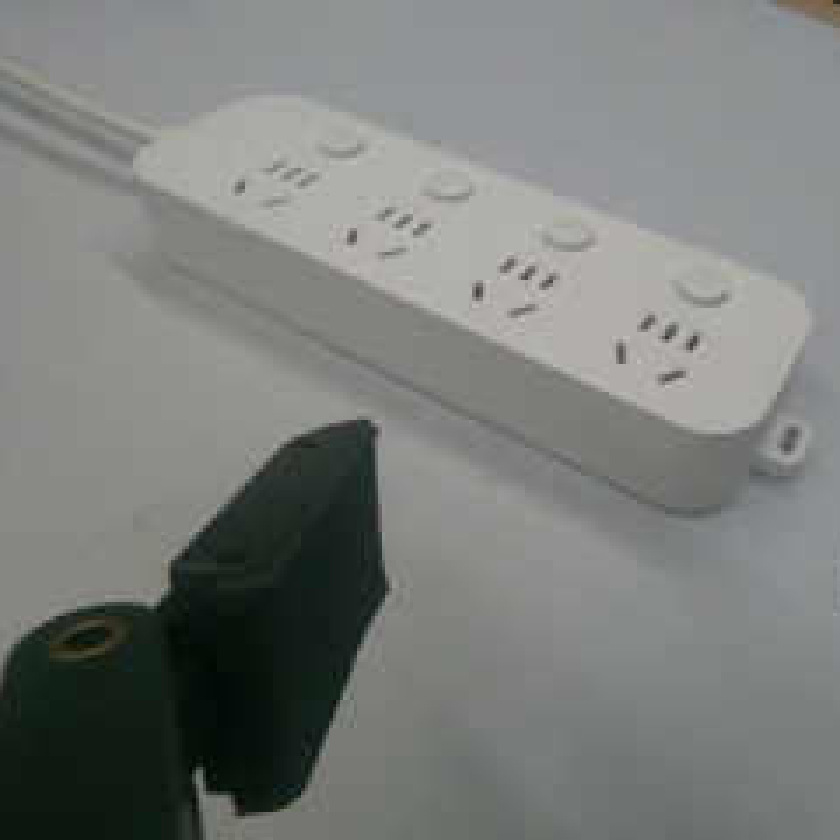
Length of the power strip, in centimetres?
20.7 cm
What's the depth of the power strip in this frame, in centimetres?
18.9 cm
